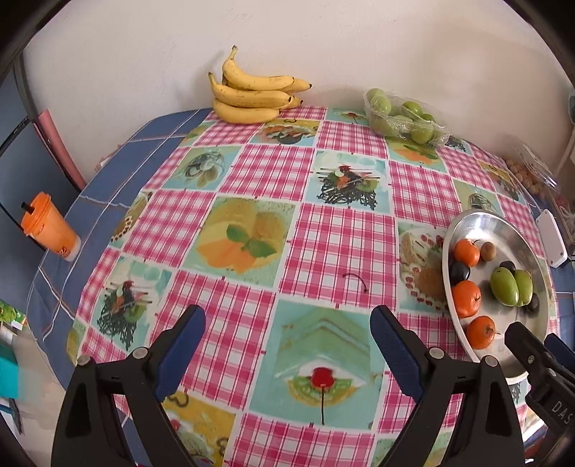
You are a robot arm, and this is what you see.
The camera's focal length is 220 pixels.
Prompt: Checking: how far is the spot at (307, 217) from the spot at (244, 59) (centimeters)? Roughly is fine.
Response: It's about 44cm.

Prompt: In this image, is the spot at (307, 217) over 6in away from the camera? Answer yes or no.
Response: yes

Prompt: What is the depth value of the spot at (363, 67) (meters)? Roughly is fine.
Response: Its depth is about 0.35m.

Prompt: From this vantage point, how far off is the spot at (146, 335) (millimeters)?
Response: The spot at (146, 335) sits about 199mm away.

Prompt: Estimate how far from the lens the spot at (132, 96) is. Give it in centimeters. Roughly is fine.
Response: The depth is 48cm.

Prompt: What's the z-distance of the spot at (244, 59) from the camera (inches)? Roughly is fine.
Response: Roughly 15in.

